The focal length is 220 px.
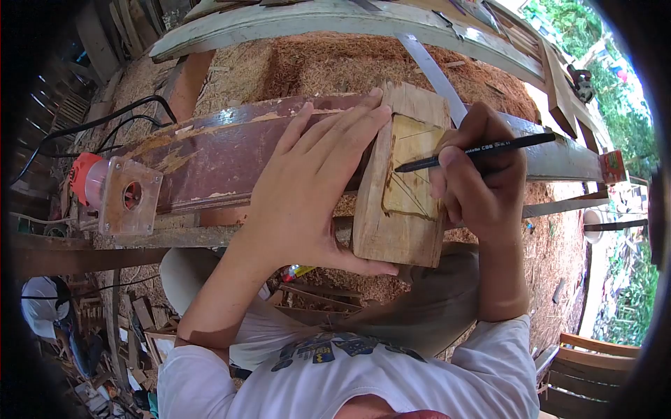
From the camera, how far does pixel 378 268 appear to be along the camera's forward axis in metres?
0.181

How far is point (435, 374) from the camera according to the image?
18.8cm

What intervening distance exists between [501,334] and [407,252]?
9.24 inches

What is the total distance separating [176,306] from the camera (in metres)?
0.287

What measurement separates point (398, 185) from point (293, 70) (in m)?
0.772

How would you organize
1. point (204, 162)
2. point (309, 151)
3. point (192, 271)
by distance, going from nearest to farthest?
point (309, 151) < point (204, 162) < point (192, 271)

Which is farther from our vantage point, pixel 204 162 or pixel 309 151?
pixel 204 162

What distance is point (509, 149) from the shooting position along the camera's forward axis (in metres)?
0.111

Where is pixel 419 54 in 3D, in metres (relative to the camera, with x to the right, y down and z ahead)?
(0.128, -0.258, 0.252)

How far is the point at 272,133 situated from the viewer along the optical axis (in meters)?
0.218

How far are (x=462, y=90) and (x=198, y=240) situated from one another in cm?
103.7

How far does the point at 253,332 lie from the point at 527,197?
4.268 ft

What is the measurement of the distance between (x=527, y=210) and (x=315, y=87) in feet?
2.520

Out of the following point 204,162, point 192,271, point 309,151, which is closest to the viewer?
point 309,151

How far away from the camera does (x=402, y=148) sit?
0.576 ft

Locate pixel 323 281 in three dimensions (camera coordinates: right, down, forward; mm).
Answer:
(-60, 248, 793)

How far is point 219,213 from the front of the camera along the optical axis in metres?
0.313

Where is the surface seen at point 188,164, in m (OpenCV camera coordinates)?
(-0.179, -0.062, 0.204)

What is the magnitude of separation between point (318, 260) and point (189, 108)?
0.426 meters

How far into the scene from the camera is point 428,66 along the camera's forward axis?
0.815ft

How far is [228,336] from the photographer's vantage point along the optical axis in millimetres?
254

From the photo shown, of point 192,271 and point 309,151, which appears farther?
point 192,271
